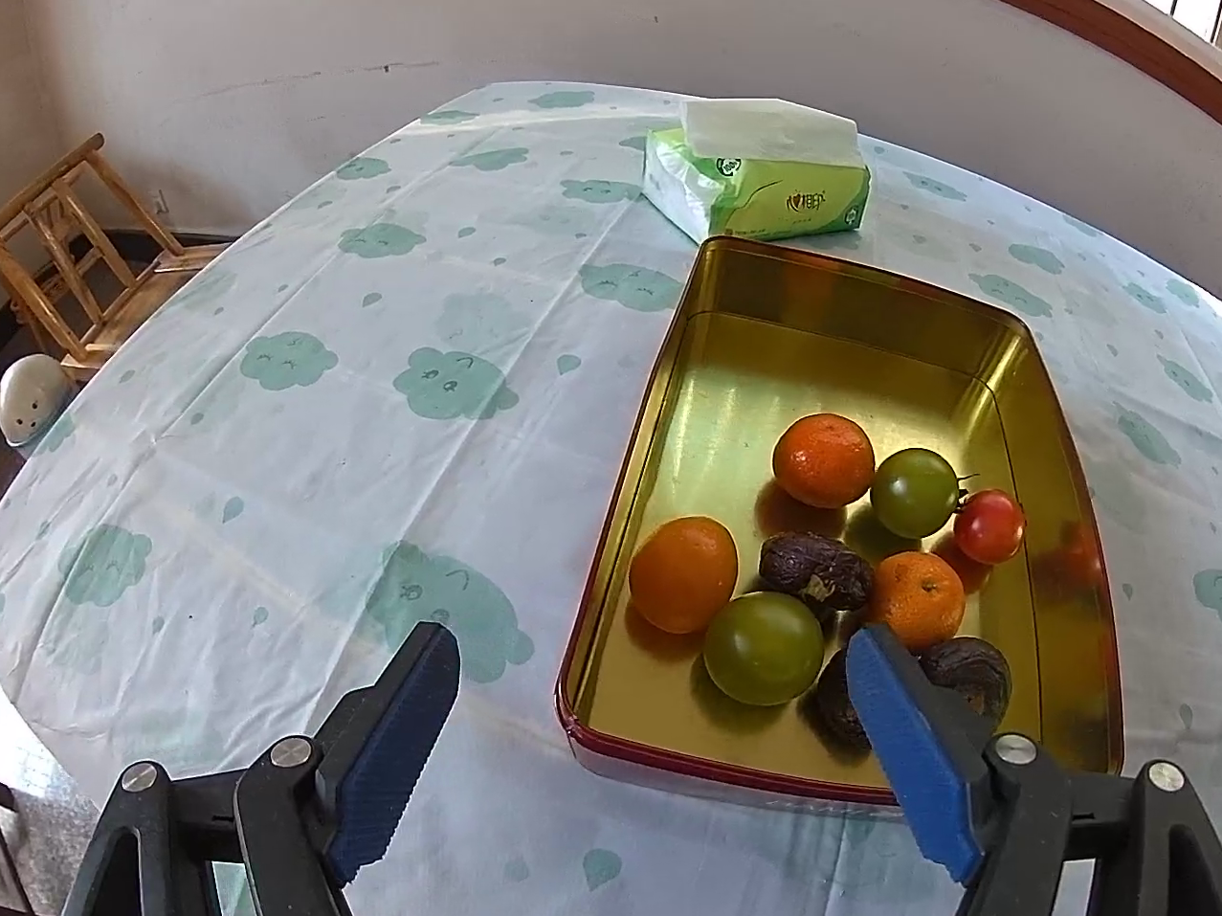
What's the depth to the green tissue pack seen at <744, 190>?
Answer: about 33.0 centimetres
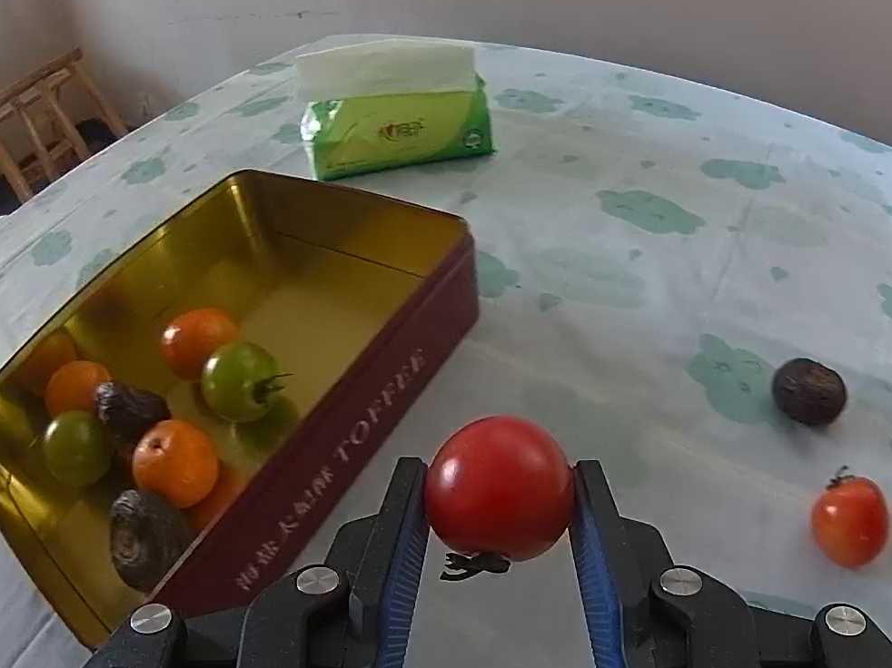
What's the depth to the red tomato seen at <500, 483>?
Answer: about 10.2 centimetres
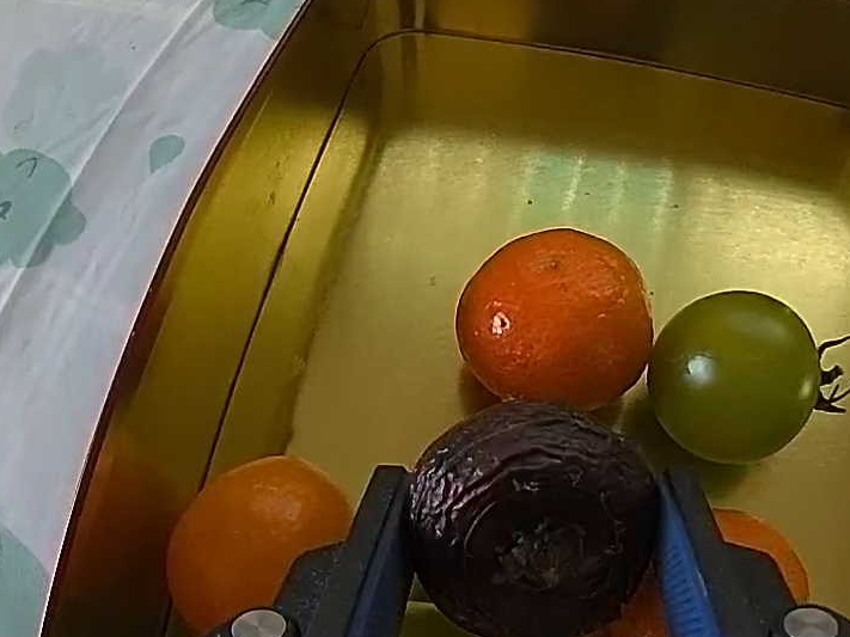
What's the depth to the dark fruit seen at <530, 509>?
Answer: about 10.1 centimetres
